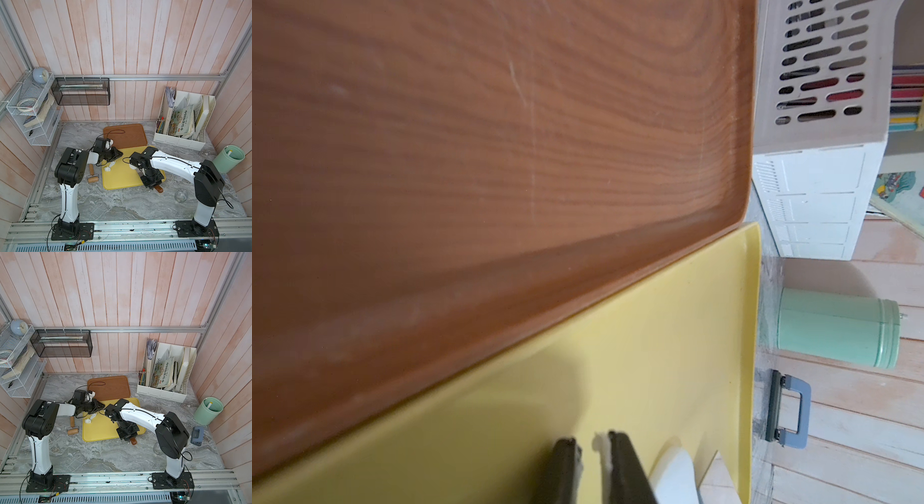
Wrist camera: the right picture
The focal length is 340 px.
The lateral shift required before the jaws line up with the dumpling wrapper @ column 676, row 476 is 1.6 in right.
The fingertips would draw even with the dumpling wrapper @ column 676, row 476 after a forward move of 1.6 in.
